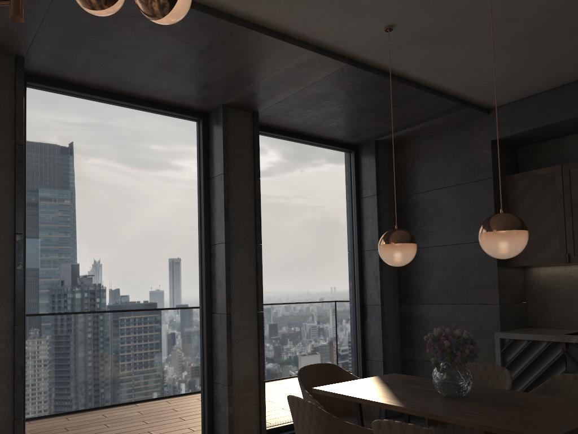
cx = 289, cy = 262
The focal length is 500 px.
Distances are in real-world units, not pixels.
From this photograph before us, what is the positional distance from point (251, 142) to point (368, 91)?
112 cm

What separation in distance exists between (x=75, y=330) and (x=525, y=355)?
12.3 feet

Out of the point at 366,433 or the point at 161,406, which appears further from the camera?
the point at 161,406

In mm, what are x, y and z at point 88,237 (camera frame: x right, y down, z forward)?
(-1546, -198, 3841)

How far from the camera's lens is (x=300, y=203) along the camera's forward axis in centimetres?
516

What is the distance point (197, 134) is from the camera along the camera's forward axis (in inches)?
176

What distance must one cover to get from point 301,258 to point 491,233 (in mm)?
2764

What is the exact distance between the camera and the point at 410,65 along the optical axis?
3.77 metres

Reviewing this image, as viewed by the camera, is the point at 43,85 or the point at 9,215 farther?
the point at 43,85

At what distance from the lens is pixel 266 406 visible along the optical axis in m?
4.74

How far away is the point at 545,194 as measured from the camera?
4.46 m

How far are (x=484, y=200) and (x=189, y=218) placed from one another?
2.78m

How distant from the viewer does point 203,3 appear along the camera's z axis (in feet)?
9.50

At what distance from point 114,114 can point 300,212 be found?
2008 mm

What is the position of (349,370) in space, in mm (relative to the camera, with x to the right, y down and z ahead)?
(661, 1172, 5434)

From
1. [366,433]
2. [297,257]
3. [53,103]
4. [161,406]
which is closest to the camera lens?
[366,433]

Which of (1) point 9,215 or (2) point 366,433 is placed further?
(1) point 9,215

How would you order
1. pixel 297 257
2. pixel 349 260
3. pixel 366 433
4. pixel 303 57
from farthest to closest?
1. pixel 349 260
2. pixel 297 257
3. pixel 303 57
4. pixel 366 433

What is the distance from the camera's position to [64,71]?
361 cm

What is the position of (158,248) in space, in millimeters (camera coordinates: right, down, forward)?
(-1096, -121, 4181)

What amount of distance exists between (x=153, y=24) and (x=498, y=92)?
296 centimetres

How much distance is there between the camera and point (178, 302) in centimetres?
426

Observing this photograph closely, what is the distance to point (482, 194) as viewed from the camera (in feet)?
15.7
